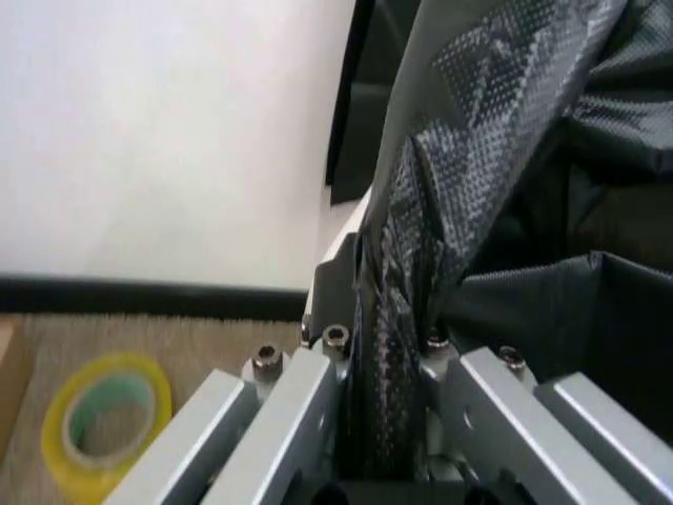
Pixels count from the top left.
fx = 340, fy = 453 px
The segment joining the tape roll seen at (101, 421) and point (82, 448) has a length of 2.7 cm.
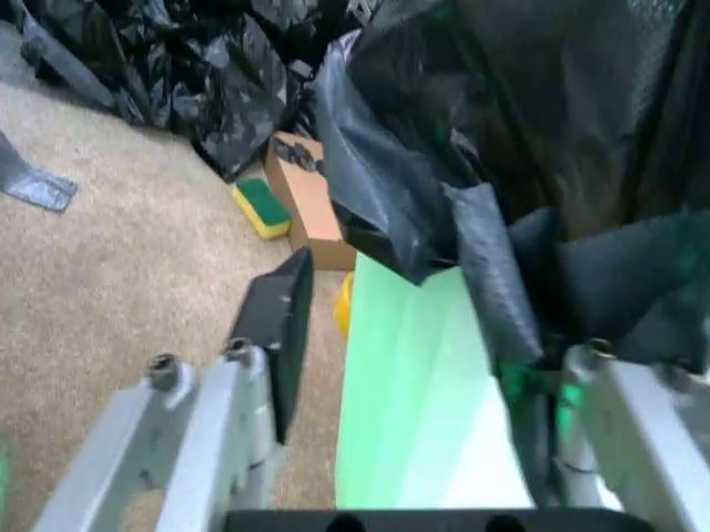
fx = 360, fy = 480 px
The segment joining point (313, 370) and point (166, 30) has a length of 62.5 cm.
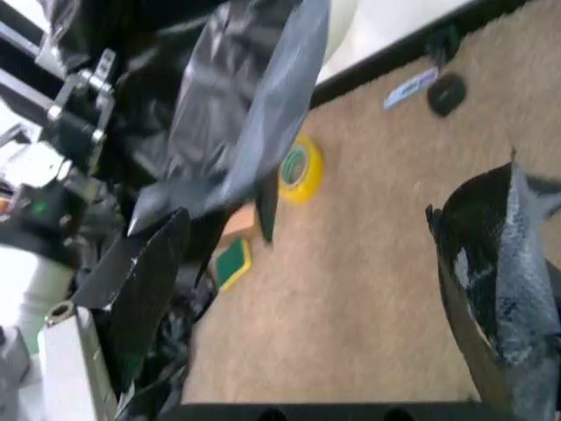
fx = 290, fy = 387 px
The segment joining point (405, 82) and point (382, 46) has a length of 7.6 cm.
